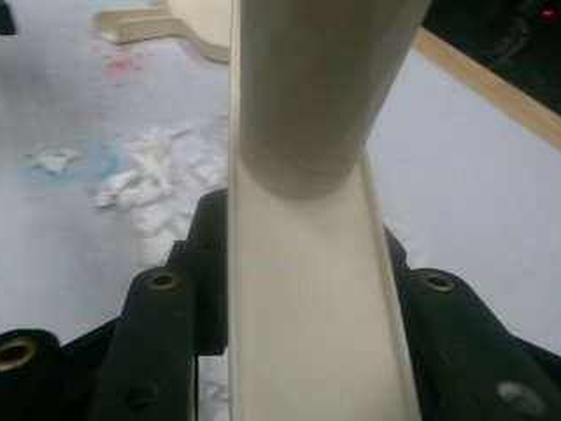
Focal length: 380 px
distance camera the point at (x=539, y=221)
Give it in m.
0.307 m.
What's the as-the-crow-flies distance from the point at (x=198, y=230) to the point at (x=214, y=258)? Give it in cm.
1.1 cm.
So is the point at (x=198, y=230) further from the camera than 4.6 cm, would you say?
Yes.
